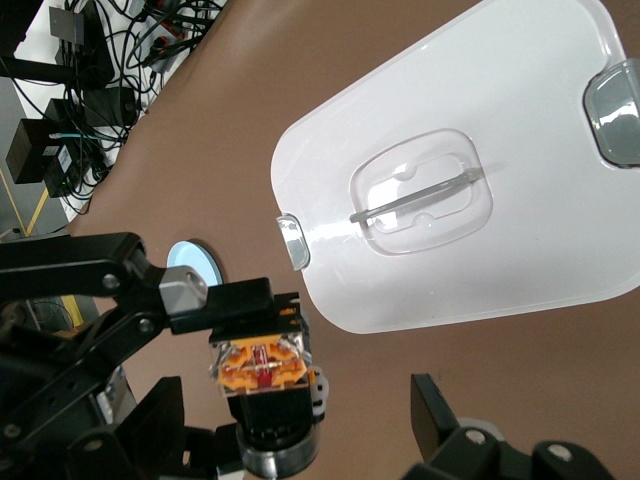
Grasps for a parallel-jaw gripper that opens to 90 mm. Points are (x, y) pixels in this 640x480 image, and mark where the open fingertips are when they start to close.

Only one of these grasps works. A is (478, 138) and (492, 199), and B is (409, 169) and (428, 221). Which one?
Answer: B

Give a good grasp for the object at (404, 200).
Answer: [[411, 181], [422, 210]]

